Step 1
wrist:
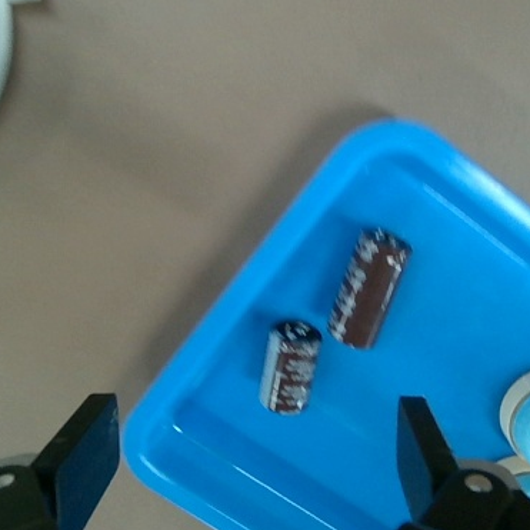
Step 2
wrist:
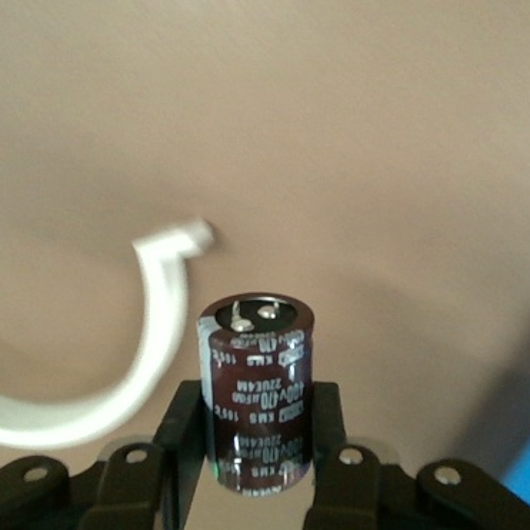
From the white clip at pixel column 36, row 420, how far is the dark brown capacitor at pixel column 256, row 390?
About 20.5 cm.

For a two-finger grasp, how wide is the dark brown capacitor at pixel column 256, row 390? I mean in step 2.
About 2.9 cm.

